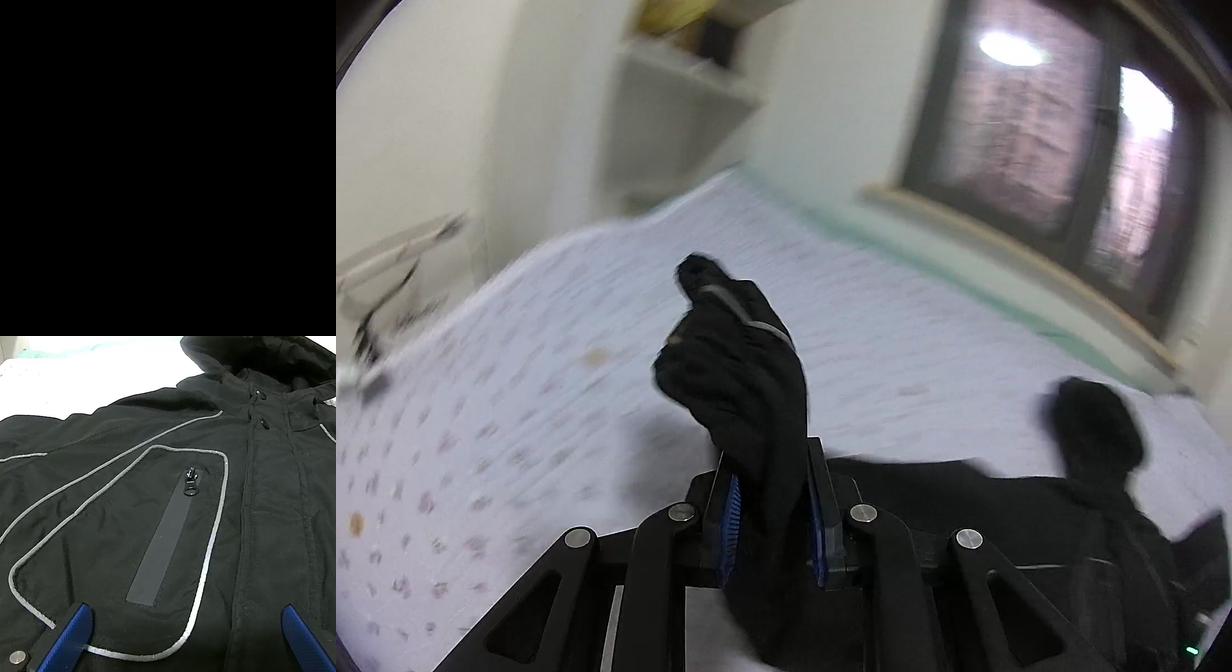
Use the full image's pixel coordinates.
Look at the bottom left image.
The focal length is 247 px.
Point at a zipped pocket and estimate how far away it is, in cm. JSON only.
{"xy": [166, 534], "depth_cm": 13.6}
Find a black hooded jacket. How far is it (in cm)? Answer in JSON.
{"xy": [309, 510], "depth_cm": 14.0}
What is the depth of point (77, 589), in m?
0.110
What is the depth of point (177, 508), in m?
0.148
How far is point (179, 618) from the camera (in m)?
0.102
